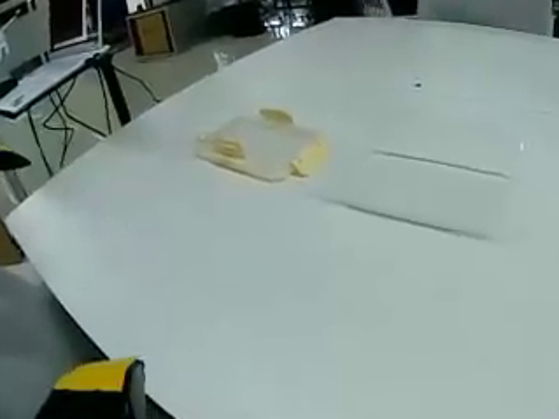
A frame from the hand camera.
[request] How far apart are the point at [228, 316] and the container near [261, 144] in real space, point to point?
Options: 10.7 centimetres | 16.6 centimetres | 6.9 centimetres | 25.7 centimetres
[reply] 25.7 centimetres
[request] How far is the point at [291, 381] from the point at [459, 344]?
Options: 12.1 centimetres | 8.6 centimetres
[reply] 12.1 centimetres
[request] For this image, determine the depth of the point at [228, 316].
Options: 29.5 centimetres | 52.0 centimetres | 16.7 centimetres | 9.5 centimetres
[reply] 29.5 centimetres
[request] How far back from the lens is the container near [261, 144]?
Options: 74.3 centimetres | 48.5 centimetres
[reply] 48.5 centimetres
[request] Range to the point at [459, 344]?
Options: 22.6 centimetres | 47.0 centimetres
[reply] 22.6 centimetres
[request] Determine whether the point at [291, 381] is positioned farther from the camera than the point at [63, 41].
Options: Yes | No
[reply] No
